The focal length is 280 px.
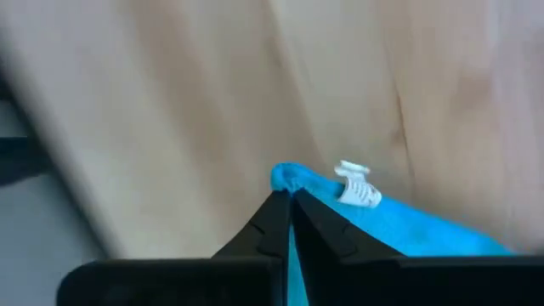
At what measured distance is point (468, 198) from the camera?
0.15 m

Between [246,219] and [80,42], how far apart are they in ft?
0.42

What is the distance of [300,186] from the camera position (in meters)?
0.11

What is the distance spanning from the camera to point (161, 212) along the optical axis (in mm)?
161

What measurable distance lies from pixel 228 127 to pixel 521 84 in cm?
14.5

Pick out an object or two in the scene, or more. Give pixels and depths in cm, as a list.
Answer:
- white tag (357,184): 12.7 cm

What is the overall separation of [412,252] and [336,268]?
3.70 inches

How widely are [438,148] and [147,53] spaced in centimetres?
15.6

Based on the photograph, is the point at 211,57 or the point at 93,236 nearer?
the point at 211,57

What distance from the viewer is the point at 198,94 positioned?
0.14m

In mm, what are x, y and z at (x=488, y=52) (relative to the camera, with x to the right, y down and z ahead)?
(102, -48, 128)

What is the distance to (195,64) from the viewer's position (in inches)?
5.41

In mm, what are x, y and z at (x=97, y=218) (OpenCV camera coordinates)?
(-105, 39, 165)

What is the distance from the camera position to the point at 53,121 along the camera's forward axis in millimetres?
150

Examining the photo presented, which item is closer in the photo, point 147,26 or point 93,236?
point 147,26

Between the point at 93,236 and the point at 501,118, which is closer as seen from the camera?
the point at 501,118

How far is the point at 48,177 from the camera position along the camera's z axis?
6.28 inches

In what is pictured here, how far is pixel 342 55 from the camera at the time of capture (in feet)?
0.43
